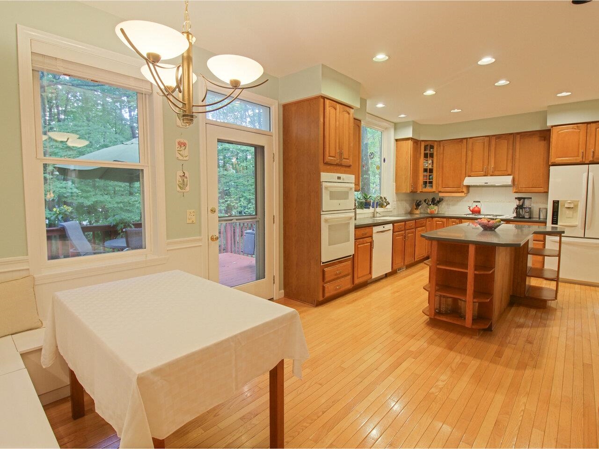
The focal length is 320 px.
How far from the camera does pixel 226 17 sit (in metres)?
2.54

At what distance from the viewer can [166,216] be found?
2.87m

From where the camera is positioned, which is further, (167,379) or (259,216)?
(259,216)

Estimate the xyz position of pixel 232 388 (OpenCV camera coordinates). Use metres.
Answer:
(-0.27, 0.66, 1.27)

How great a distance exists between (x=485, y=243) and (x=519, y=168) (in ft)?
12.5

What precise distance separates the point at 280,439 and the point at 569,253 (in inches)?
203

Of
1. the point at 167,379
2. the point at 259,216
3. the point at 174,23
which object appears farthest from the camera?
the point at 259,216

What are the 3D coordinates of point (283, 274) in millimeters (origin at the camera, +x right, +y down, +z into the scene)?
(-202, 649, 4090)

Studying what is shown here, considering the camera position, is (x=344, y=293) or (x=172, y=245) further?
(x=344, y=293)

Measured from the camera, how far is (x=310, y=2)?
233 cm

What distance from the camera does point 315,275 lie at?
3.75 meters

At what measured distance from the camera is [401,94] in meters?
4.51

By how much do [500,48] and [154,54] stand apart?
3.21m

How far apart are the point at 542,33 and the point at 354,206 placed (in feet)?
8.03

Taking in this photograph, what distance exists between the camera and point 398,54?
3.22m

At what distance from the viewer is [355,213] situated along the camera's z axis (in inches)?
209

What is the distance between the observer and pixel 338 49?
3.11 m

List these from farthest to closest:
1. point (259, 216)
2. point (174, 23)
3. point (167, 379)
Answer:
point (259, 216)
point (174, 23)
point (167, 379)

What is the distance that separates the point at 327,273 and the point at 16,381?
2.84 metres

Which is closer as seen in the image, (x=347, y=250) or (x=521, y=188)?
(x=347, y=250)

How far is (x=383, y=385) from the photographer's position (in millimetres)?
2221

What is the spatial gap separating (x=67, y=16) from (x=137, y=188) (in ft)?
4.30

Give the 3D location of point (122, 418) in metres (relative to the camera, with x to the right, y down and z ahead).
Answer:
(-0.58, 0.64, 1.04)
